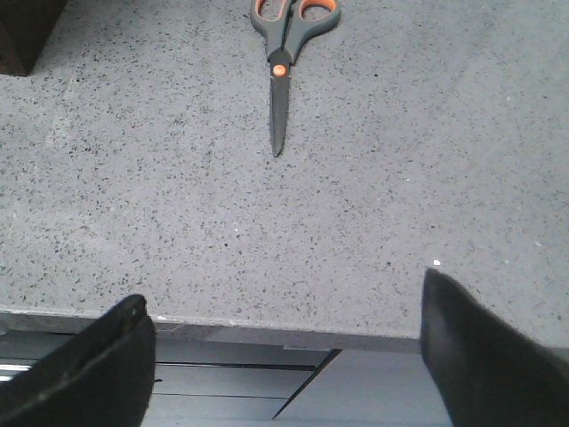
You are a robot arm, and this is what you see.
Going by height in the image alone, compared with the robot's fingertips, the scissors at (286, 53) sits higher.
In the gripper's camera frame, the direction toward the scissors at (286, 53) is up.
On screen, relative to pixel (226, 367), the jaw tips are higher.
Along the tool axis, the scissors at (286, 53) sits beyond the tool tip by 282 millimeters.
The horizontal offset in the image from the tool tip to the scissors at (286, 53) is 1 millimeter left.
